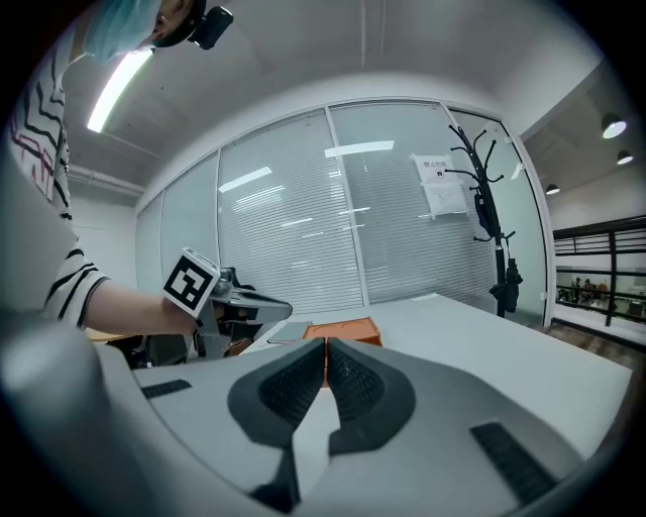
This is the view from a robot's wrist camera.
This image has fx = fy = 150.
(1) How far does the camera sit from the surface at (358, 238)?
Solution: 37.5 in
(2) Work out how far the surface at (423, 291) is from the camera's viewpoint.
Solution: 35.2 in
(3) Please tell me the depth of the surface at (219, 176) as seen from the camera.
Solution: 46.1 in
(4) distance from camera to the surface at (347, 247)?
Solution: 38.2 in
(5) Checking: how far is the surface at (237, 218) from the surface at (358, 238)?
Solution: 37.5 in
